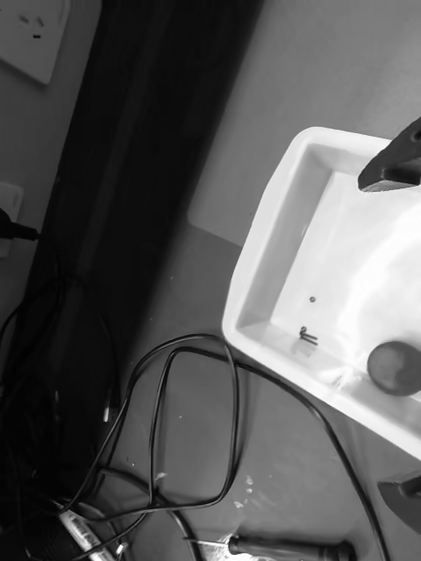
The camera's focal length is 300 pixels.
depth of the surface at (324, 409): 23cm
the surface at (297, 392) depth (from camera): 23cm
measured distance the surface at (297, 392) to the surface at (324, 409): 2cm
